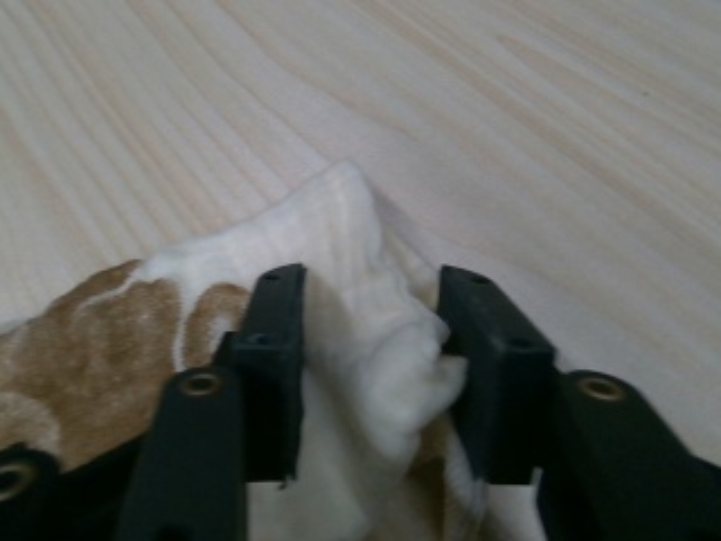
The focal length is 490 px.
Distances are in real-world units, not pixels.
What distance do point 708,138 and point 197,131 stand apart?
0.14 meters

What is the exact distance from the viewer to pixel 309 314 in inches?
3.77

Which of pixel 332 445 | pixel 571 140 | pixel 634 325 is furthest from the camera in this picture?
pixel 571 140

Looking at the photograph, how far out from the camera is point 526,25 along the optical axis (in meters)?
0.16

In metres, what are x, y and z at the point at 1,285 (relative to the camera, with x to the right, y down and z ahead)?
(-0.095, 0.004, 0.121)

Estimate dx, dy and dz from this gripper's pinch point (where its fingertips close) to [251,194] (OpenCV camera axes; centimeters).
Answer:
(-3.0, -2.7, 2.0)

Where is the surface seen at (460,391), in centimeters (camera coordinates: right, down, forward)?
(1.7, 2.0, 8.3)

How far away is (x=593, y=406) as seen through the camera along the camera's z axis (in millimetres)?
65

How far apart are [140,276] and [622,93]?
0.14m

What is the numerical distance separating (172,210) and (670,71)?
15.0 cm

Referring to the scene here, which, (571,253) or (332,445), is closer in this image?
(332,445)

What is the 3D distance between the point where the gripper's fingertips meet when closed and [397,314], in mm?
20

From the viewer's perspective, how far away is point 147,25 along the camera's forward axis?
160 mm

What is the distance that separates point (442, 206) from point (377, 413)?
0.221 feet

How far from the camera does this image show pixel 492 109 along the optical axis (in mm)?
145

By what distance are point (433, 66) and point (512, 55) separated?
2.4 cm

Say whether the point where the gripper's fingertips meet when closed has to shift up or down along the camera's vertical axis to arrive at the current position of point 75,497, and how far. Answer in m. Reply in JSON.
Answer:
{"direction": "down", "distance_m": 0.020}

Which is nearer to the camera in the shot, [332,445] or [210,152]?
[332,445]

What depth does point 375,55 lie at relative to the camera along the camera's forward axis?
0.504 feet

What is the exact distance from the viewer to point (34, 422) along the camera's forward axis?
8.4cm

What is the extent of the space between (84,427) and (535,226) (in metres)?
0.11

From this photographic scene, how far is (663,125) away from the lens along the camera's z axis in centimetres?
14.3

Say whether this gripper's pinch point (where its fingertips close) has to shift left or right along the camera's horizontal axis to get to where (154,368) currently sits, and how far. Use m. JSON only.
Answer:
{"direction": "left", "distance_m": 0.039}

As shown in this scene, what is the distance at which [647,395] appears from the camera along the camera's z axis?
0.11 metres

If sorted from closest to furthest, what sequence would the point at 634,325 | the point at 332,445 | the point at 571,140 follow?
the point at 332,445, the point at 634,325, the point at 571,140

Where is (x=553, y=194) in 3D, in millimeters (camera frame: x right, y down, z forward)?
(50, -20, 133)
